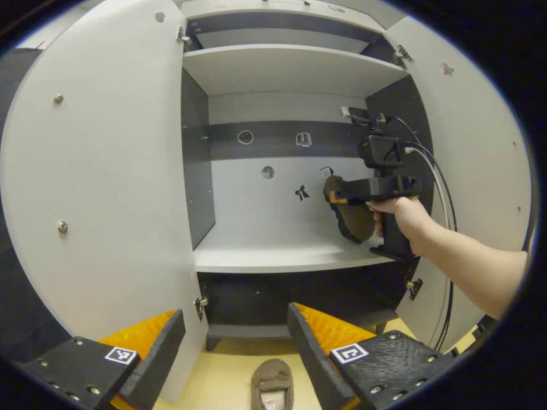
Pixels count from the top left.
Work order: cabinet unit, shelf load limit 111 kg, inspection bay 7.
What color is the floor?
Yellow
Depth of the spot at (58, 194) from the viewer? Roughly is fine. Answer in a sentence.
From the lens, the spot at (58, 194) is about 73 millimetres away.
distance camera the shoe at pixel (354, 222)
Roughly is fine. Answer in a sentence.
In camera coordinates, the shoe at pixel (354, 222) has a depth of 360 millimetres.
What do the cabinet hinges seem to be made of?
Shiny metal
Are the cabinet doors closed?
No, the cabinet doors are open.
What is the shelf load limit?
111 kg
